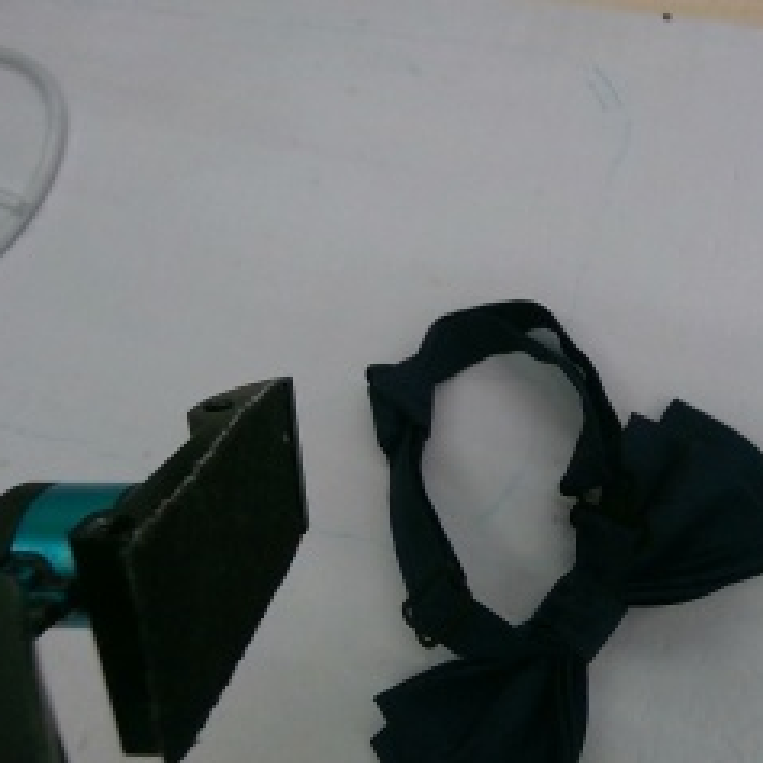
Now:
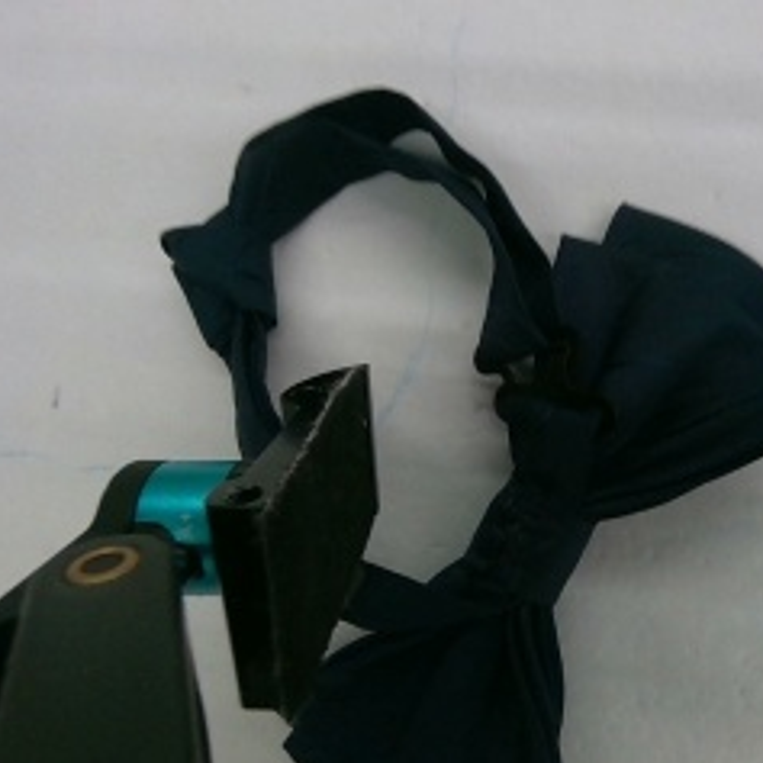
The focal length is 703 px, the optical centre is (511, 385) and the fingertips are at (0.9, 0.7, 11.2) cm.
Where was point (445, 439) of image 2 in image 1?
[529, 537]
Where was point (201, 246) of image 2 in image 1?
[393, 377]
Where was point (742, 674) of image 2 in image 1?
[718, 748]
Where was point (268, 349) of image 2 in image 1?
[423, 455]
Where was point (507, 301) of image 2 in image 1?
[589, 447]
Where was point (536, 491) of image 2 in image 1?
[590, 576]
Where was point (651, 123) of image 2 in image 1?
[703, 351]
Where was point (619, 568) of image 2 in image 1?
[638, 652]
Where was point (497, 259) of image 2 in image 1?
[586, 418]
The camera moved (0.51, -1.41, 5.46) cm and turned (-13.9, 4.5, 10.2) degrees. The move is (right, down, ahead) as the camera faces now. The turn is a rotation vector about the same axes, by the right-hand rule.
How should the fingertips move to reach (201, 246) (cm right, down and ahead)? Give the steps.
Match in image 1: (393, 377)
Lens distortion: small
With the camera's turn undone = (393, 377) rotated by (13.9, -4.5, -10.2) degrees = (316, 229)
Shift in x = 316 - 201 = 115 px
Pixels from centre = 316 - 511 = -195 px
Depth = (focal length * move right - pixels from centre * move ahead) / shift = (703 * 0.51 - (-195) * 5.46) / 115 = (358.53 - (-1064.7)) / 115 = 1423.23 / 115 = 12.4 cm
Right of the camera = (x - centre x) * depth / focal length = (201 - 511) * 12.4 / 703 = -5.5 cm
Down from the camera = (y - centre y) * depth / focal length = (246 - 385) * 12.4 / 703 = -2.5 cm
From the fingertips = (right, down, depth) - fingertips = (-5.5, -2.5, 12.4) - (0.9, 0.7, 11.2) = (-6.4, -3.2, 1.2) cm
Is that point where the fingertips would close? no
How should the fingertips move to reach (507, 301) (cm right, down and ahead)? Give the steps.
Match in image 1: (589, 447)
Lens distortion: small
With the camera's turn undone = (589, 447) rotated by (13.9, -4.5, -10.2) degrees = (528, 266)
Shift in y = 266 - 301 = -35 px
Pixels from centre = 266 - 385 = -119 px
Depth = (focal length * move down - pixels from centre * move ahead) / shift = (703 * (-1.41) - (-119) * 5.46) / (-35) = (-991.23 - (-649.74)) / (-35) = -341.49 / (-35) = 9.8 cm
Right of the camera = (x - centre x) * depth / focal length = (507 - 511) * 9.8 / 703 = -0.1 cm
Down from the camera = (y - centre y) * depth / focal length = (301 - 385) * 9.8 / 703 = -1.2 cm
From the fingertips = (right, down, depth) - fingertips = (-0.1, -1.2, 9.8) - (0.9, 0.7, 11.2) = (-1.0, -1.9, -1.4) cm
Is that point where the fingertips would close? no
